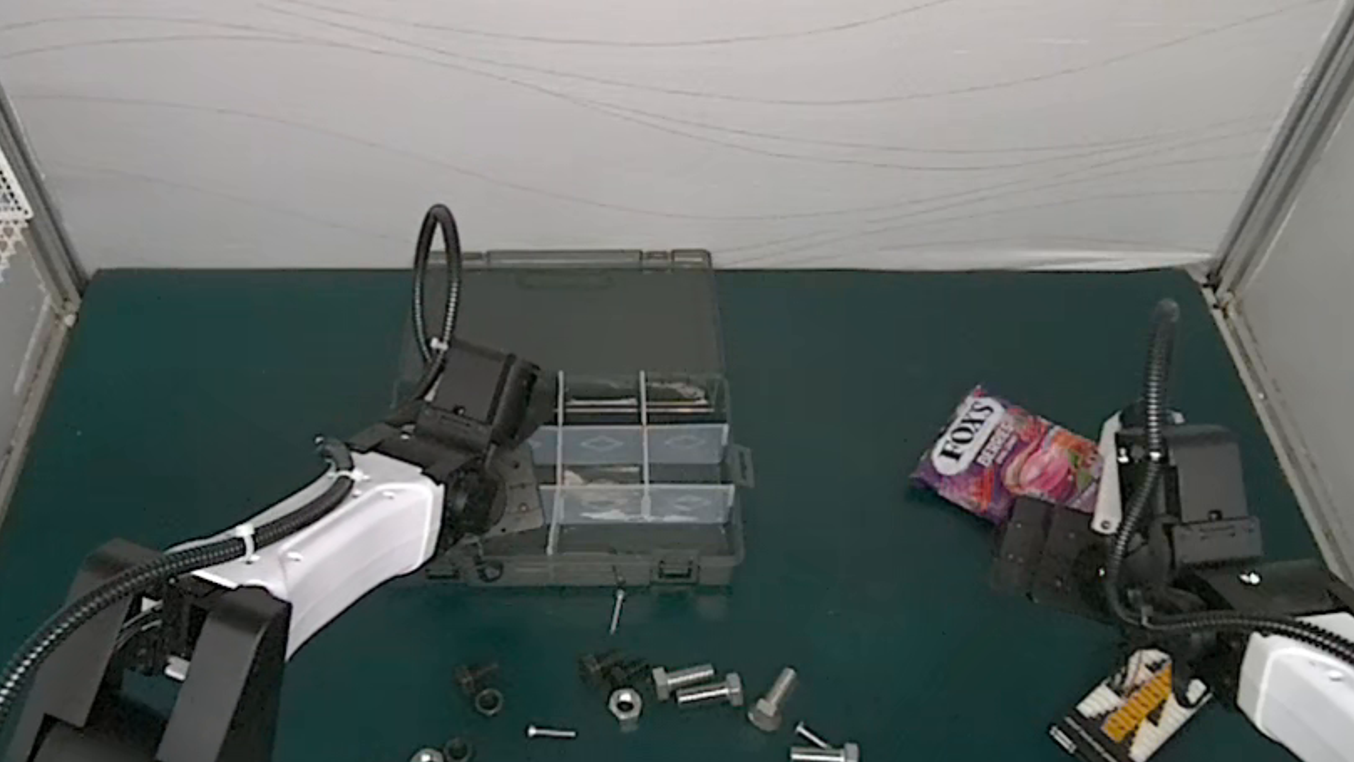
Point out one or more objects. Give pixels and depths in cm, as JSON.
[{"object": "purple Fox's candy bag", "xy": [993, 454], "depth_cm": 106.8}, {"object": "black screws pile", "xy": [610, 664], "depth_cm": 95.6}, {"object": "silver hex bolt pair", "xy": [814, 756], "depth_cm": 91.8}, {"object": "silver hex bolt upright", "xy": [764, 714], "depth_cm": 92.7}]
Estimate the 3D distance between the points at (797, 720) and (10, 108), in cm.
87.0
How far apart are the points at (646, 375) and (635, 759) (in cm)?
33.8
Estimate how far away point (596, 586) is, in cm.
101.9
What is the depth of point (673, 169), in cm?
117.2
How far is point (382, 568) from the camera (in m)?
0.643
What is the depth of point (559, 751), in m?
0.922
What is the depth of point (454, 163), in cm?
117.4
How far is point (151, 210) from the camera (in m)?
1.201
